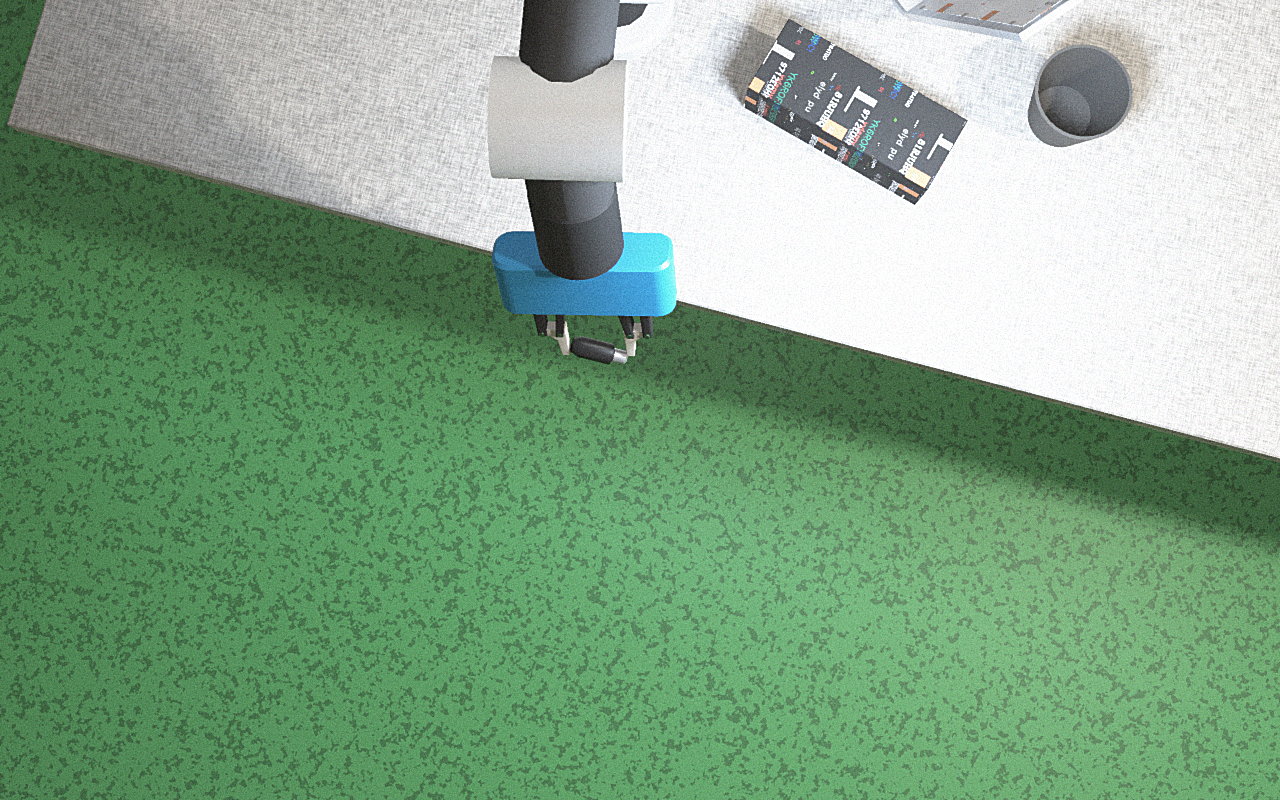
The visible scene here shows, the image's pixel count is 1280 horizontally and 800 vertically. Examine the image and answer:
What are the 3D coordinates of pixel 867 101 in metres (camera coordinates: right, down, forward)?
(0.208, -0.272, 1.337)

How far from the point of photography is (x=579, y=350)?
4.123 ft

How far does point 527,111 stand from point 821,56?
43.9 centimetres

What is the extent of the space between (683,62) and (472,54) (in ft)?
0.666

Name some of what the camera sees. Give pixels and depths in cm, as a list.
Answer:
- plug (597,351): 125.9 cm

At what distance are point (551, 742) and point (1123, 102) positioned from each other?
1321mm

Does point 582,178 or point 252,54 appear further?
point 252,54

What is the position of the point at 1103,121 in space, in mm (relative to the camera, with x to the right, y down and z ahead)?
(432, -260, 1365)

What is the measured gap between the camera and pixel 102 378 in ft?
7.462

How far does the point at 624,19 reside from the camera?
4.452ft

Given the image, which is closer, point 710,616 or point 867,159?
point 867,159

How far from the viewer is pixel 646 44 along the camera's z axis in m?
1.377

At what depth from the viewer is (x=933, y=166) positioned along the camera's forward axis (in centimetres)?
133.1

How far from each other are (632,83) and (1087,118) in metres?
0.436

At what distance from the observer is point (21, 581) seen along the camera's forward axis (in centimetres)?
224.6

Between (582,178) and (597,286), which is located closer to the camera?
(582,178)

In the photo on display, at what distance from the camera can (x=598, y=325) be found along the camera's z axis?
228.2cm

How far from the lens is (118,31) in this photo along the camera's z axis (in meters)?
1.410
